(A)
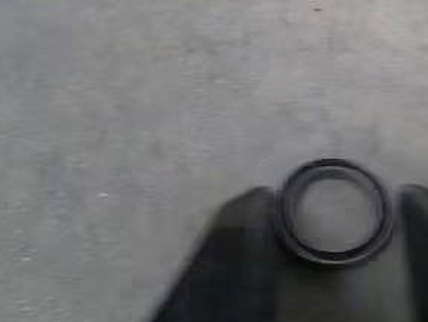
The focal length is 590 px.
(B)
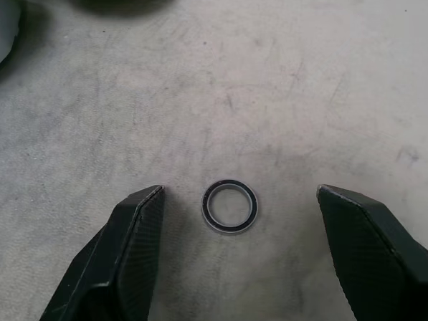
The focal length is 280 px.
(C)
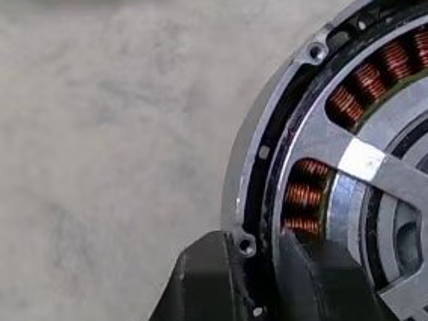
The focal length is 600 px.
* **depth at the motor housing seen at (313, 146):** 3.9 inches.
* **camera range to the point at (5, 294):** 5.3 inches.
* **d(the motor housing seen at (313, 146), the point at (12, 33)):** 3.7 inches.
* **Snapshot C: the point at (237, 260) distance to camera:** 3.8 inches.
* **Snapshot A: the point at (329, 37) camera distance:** 4.6 inches.
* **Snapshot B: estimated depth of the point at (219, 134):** 4.7 inches.
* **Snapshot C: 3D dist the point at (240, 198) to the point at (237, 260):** 0.4 inches.
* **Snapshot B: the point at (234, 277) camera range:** 3.8 inches.
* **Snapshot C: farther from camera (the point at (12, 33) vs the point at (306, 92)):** The point at (12, 33).
